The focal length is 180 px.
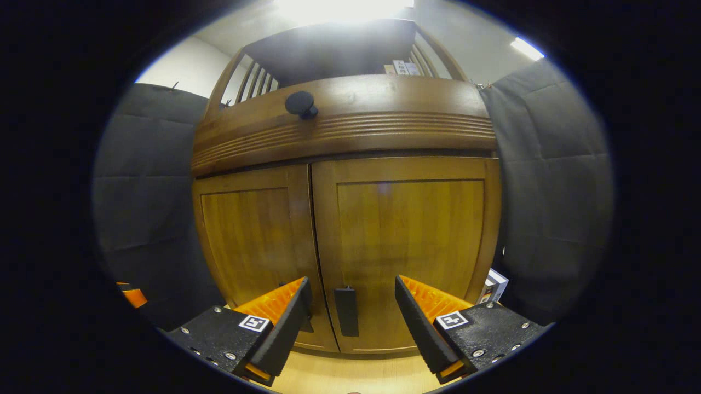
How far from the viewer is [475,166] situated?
0.645ft

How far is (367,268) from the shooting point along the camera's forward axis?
23.8 cm

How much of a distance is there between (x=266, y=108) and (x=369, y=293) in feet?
1.253

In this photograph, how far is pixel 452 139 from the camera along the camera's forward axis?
194mm

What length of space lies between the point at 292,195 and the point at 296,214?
3.2 cm

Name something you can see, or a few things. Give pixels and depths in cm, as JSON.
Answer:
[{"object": "round knob", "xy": [300, 103], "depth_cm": 18.4}, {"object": "shoe cabinet", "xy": [350, 180], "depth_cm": 22.6}]

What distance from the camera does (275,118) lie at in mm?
227

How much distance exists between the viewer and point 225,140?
0.244 metres

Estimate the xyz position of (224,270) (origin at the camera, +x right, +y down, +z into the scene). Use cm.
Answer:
(-28.9, 17.7, 29.0)

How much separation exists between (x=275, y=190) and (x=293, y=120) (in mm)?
121

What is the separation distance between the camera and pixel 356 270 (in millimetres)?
241

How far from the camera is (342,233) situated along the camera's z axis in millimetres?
237

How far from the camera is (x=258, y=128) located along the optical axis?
0.232 meters

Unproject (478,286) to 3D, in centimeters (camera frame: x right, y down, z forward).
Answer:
(22.3, 17.1, 21.3)

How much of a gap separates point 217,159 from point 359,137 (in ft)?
0.871
